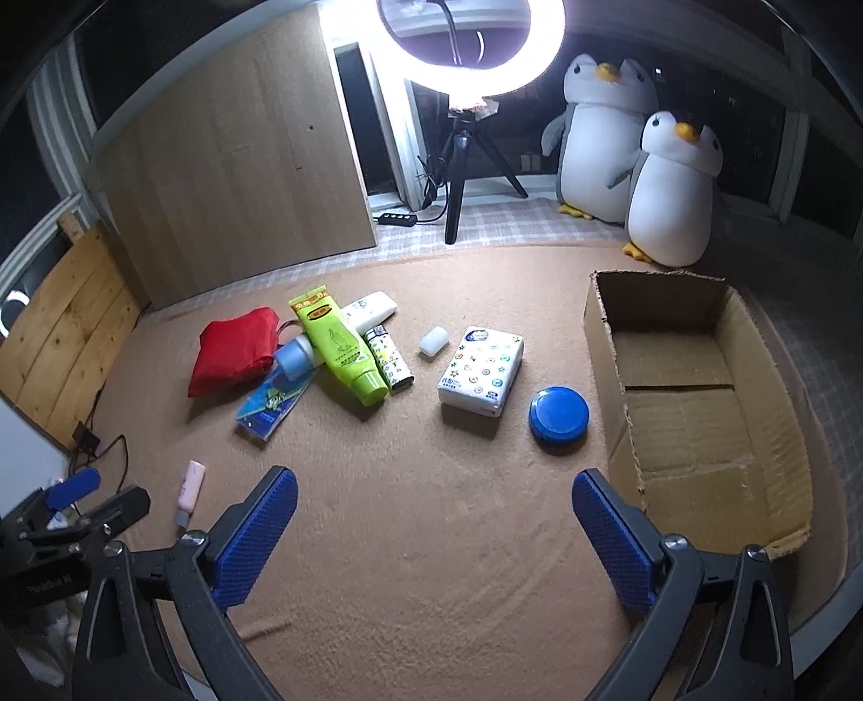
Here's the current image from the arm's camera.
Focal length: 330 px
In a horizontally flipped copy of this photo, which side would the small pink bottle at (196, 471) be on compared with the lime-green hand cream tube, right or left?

right

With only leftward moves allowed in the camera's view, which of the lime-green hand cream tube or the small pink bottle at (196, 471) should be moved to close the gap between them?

the lime-green hand cream tube

